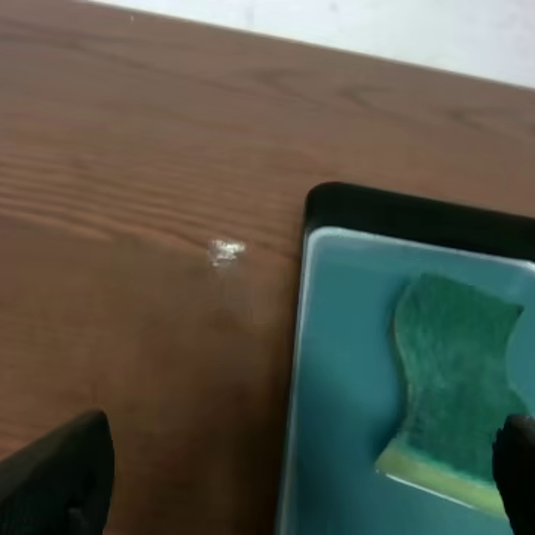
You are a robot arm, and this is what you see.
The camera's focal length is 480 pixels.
the sponge near (458, 370) side-to-side offset (meters) = right by 0.077
the sponge near (458, 370) camera distance (meters) = 0.242
